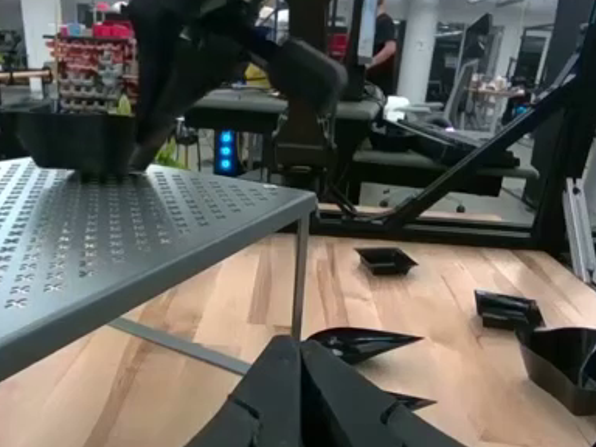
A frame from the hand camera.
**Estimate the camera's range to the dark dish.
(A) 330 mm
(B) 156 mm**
A

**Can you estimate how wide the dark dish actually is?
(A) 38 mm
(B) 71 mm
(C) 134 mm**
A

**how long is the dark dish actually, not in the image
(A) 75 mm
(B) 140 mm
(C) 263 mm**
A

